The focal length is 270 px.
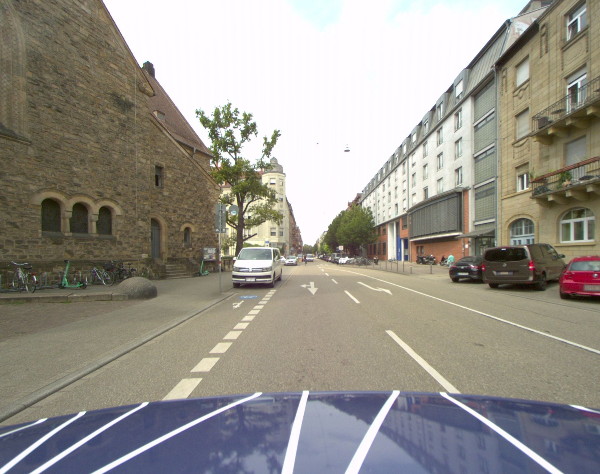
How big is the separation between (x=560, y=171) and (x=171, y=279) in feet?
70.8

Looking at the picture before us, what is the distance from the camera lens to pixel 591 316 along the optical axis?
7.04 metres

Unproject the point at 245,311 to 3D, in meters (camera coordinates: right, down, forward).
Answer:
(-1.64, 2.26, 7.98)

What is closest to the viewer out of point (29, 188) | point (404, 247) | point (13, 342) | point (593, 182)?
point (13, 342)

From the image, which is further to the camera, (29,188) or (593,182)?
(593,182)

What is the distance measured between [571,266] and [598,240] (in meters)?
7.33

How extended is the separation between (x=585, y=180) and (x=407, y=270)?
1430 centimetres

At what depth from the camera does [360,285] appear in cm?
1400

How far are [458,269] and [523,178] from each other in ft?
35.0

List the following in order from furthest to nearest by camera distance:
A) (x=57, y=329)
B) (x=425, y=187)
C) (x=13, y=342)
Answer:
(x=425, y=187) → (x=57, y=329) → (x=13, y=342)

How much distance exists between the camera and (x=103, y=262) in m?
13.1

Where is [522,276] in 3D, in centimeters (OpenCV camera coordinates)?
(872, 155, 1010)

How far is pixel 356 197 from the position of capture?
263 ft

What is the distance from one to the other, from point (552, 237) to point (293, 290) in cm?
1542

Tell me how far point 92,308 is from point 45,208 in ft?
21.8

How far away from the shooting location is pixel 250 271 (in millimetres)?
11596

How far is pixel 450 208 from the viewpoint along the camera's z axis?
26167mm

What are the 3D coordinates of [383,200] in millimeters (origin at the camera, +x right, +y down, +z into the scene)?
(16345, -6874, 51915)

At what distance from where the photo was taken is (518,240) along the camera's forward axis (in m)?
18.5

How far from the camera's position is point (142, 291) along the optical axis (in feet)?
29.3

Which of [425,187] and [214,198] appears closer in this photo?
[214,198]

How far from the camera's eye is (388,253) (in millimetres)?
48571

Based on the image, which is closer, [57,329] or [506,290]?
[57,329]
